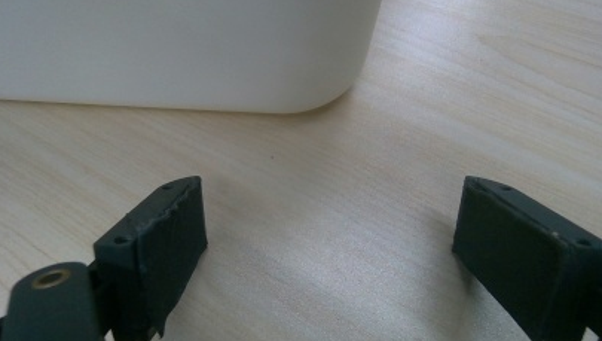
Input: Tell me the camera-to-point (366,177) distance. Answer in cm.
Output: Its depth is about 11.9 cm.
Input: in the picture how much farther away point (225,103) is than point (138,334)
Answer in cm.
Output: Looks like 6.5 cm.
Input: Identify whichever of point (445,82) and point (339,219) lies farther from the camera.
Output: The more distant is point (445,82).
